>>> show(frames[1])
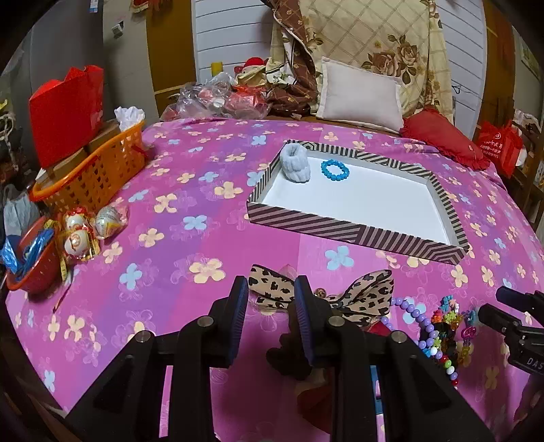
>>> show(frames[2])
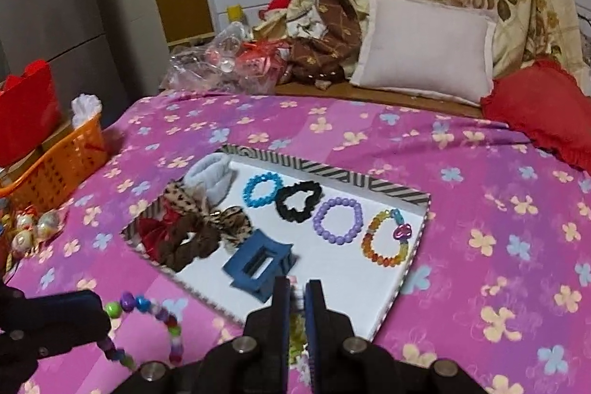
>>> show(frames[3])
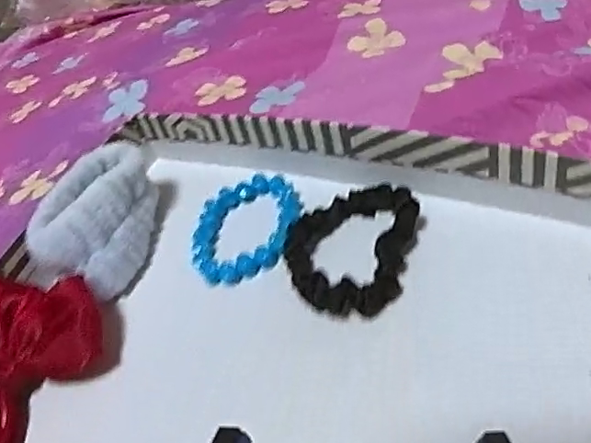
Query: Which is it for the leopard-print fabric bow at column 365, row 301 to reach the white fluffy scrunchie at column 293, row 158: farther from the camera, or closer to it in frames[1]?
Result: farther
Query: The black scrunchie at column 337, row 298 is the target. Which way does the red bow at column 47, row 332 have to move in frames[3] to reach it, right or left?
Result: right
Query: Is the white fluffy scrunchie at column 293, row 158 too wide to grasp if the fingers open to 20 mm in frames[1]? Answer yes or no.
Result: Yes
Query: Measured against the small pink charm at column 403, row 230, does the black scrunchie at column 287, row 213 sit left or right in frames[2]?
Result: left
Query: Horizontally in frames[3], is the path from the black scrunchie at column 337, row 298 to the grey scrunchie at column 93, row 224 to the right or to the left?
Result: left
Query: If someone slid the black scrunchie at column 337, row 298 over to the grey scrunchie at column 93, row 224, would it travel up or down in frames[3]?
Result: up
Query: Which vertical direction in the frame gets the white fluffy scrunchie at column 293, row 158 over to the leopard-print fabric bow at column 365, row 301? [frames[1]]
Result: down
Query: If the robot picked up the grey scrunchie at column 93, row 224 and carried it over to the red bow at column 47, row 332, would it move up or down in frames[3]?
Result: down
